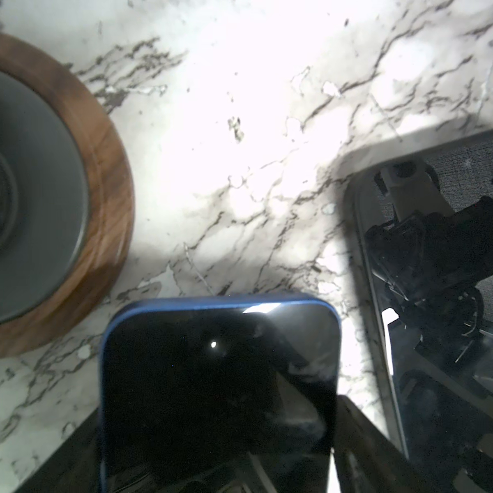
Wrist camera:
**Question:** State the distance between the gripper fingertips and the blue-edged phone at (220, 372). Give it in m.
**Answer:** 0.029

